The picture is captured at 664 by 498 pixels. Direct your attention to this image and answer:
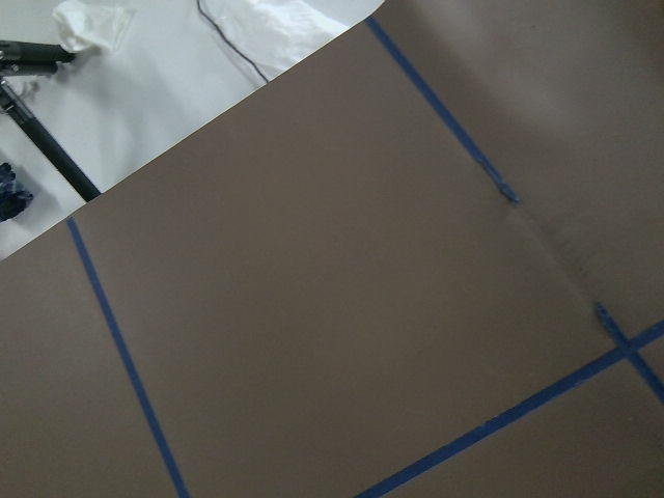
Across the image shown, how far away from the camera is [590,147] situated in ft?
1.413

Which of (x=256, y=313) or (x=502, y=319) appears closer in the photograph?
(x=502, y=319)

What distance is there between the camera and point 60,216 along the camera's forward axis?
2.162 ft

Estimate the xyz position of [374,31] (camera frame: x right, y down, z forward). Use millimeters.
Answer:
(44, -232, 508)

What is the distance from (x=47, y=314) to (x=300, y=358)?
292mm

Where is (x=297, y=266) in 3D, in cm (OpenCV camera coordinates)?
(-3.4, 1.4, 47.1)

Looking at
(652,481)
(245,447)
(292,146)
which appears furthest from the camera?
(292,146)

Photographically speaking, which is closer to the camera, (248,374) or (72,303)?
(248,374)

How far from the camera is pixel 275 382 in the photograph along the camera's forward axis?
450mm

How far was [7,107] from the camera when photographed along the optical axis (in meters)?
0.593

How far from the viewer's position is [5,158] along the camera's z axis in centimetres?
70.4

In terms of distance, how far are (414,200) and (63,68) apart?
0.602m

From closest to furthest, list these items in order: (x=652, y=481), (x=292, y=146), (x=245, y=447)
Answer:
(x=652, y=481) → (x=245, y=447) → (x=292, y=146)

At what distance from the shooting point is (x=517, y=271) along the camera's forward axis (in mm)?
422

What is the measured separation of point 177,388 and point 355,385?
17.6 centimetres

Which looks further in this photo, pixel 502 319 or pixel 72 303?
pixel 72 303

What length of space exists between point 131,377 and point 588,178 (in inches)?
18.61

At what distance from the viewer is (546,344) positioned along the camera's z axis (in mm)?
404

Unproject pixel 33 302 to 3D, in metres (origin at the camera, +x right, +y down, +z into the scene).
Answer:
(-0.330, 0.056, 0.532)

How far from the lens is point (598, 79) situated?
0.443 metres

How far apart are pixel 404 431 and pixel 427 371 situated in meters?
0.054

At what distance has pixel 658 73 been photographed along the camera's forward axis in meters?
0.431

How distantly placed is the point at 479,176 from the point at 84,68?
0.614 metres
